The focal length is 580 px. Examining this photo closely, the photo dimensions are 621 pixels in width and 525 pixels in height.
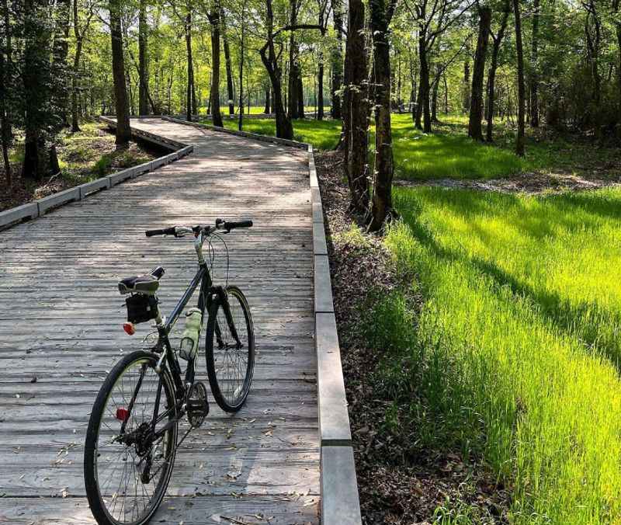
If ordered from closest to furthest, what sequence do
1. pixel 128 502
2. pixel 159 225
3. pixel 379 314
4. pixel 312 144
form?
1. pixel 128 502
2. pixel 379 314
3. pixel 159 225
4. pixel 312 144

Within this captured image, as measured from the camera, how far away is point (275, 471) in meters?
3.54

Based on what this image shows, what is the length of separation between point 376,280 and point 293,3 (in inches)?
951

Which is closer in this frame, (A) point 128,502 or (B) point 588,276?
(A) point 128,502

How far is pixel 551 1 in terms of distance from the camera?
83.6 feet

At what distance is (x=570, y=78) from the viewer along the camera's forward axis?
2839 centimetres

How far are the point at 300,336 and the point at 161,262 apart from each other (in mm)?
3233

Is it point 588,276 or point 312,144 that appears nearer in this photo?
point 588,276

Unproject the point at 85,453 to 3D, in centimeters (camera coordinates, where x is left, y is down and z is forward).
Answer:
(100, 85, 258)

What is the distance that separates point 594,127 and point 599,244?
21610 millimetres

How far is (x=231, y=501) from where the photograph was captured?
10.7ft

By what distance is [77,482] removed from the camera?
3.42m

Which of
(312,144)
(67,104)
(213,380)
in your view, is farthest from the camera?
(312,144)

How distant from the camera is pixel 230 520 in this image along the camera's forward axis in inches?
121

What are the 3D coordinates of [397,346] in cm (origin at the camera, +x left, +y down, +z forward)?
(-76, 73, 502)

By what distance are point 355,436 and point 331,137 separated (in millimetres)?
26415

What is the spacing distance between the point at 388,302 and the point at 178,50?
5024 centimetres

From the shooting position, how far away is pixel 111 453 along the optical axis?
2.84m

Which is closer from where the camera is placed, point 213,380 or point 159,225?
point 213,380

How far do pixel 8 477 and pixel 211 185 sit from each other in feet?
40.0

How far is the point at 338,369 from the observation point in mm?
4188

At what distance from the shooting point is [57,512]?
3.15m

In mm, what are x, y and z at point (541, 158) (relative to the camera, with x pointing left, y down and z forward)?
(-8446, -3790, 21188)
